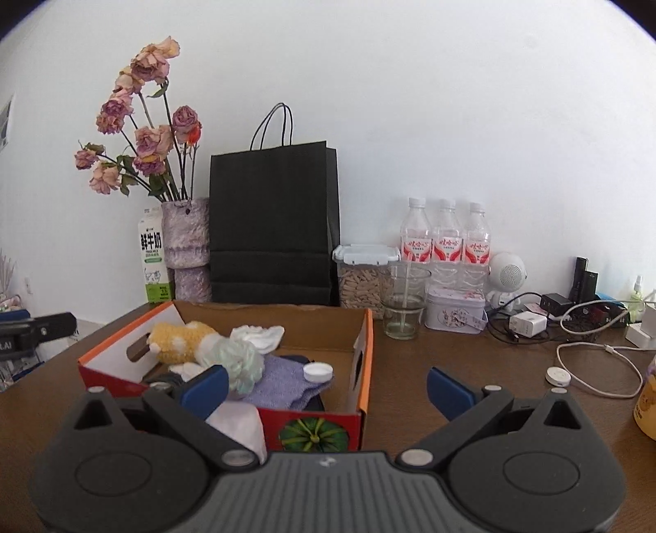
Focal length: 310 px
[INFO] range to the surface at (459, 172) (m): 0.552
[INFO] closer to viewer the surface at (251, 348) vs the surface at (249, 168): surface at (251, 348)
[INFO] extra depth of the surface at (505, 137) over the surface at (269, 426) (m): 0.271
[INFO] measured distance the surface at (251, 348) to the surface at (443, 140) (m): 0.541
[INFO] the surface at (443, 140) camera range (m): 0.538
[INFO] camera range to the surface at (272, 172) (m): 0.527
